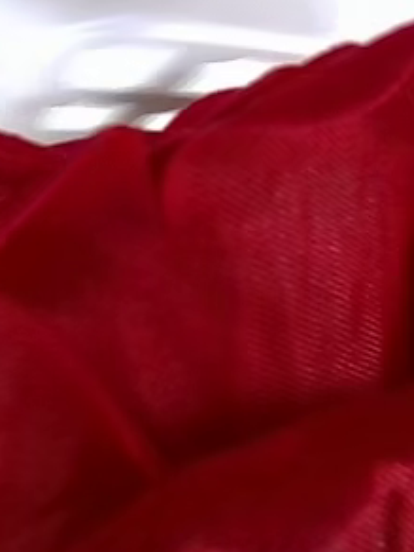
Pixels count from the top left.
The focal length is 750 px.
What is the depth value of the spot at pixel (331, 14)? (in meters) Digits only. 0.255
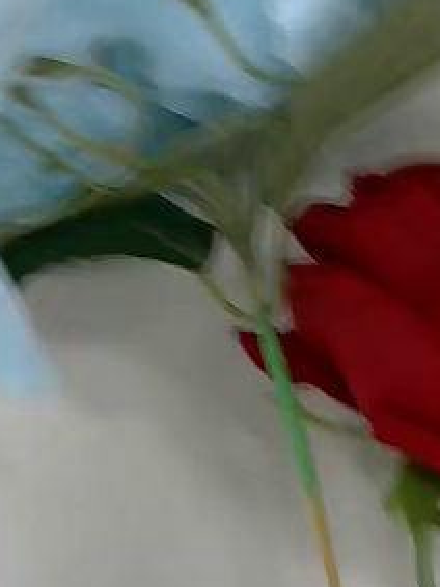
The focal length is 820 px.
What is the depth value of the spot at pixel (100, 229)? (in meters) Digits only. 0.197
